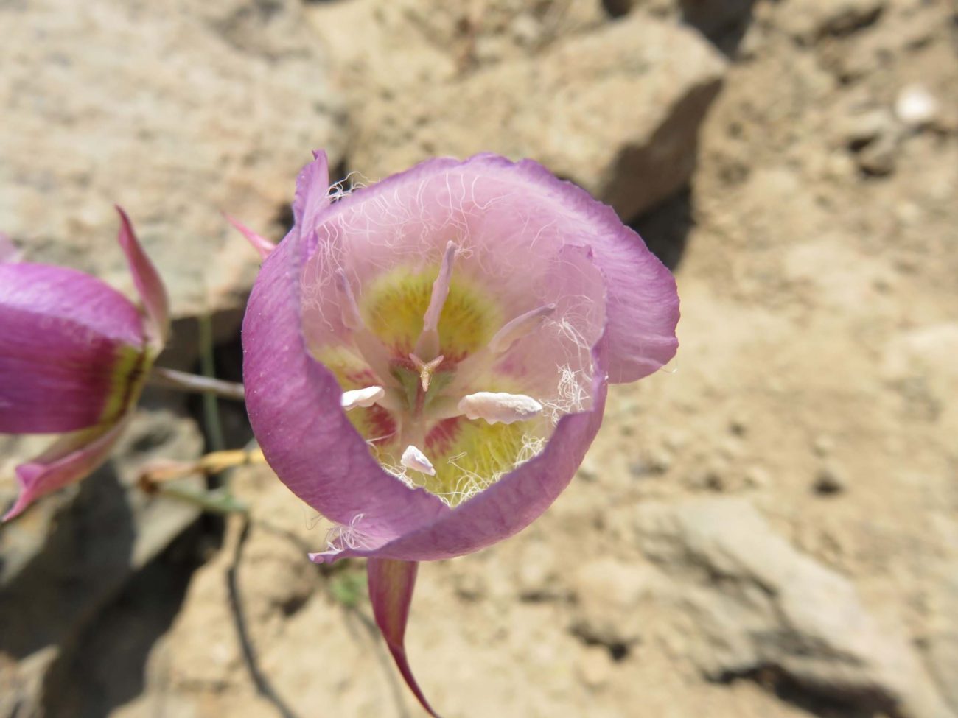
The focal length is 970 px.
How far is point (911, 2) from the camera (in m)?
0.192
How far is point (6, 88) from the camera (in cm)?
13.2
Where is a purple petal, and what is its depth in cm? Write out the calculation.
Position in the image: (508, 235)
Endpoints: (303, 171), (677, 303)
Size in the image = sqrt((677 - 303)**2 + (303 - 171)**2) = 397 px
Physical size ~ 3.7 cm
Depth = focal length * physical size / size in the image = 970 * 3.7 / 397 = 9.0 cm
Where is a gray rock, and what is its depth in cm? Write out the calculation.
Position in the image: (565, 113)
Endpoints: (358, 133), (712, 99)
Size in the image = sqrt((712 - 358)**2 + (133 - 99)**2) = 356 px
Physical size ~ 6.3 cm
Depth = focal length * physical size / size in the image = 970 * 6.3 / 356 = 17.2 cm
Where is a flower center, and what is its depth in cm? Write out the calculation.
Position in the image: (440, 376)
Endpoints: (340, 271), (503, 474)
Size in the image = sqrt((503 - 340)**2 + (474 - 271)**2) = 260 px
Physical size ~ 2.7 cm
Depth = focal length * physical size / size in the image = 970 * 2.7 / 260 = 10.1 cm
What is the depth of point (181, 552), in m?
0.140
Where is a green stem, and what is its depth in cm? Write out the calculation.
Position in the image: (210, 374)
Endpoints: (203, 314), (216, 450)
Size in the image = sqrt((216 - 203)**2 + (450 - 314)**2) = 137 px
Physical size ~ 1.9 cm
Depth = focal length * physical size / size in the image = 970 * 1.9 / 137 = 13.5 cm
